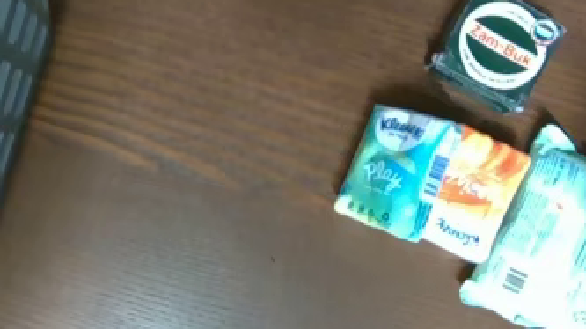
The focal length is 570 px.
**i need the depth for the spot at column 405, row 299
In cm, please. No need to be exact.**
39 centimetres

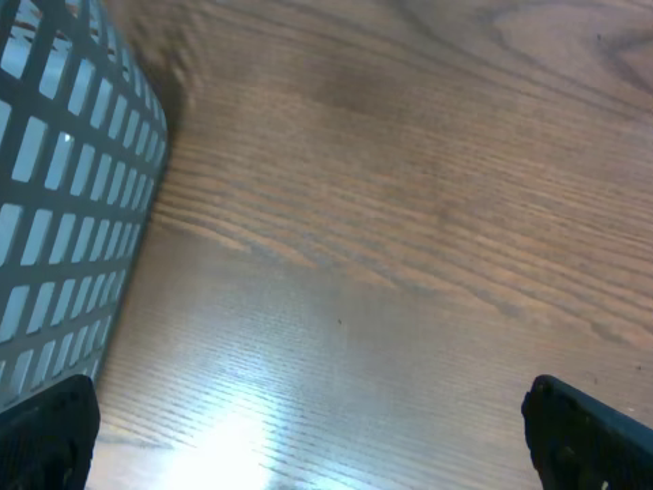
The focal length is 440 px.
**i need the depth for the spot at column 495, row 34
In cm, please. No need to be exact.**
40 centimetres

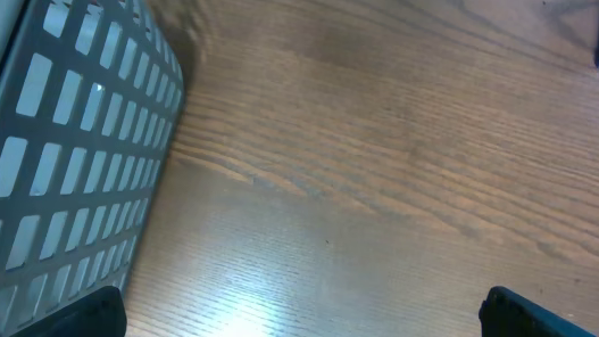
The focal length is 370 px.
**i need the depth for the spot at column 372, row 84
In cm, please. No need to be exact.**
39 centimetres

